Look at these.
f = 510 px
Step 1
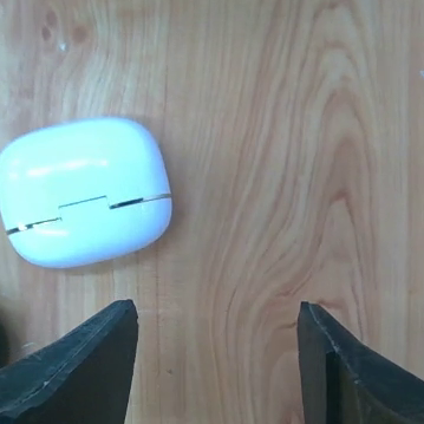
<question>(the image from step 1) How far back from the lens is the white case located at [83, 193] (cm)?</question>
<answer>15.4 centimetres</answer>
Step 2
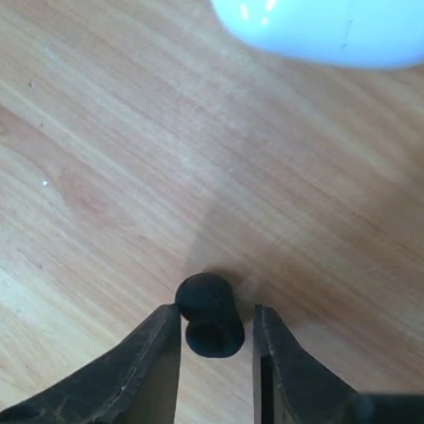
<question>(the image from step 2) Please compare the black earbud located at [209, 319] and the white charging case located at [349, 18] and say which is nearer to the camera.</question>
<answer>The white charging case</answer>
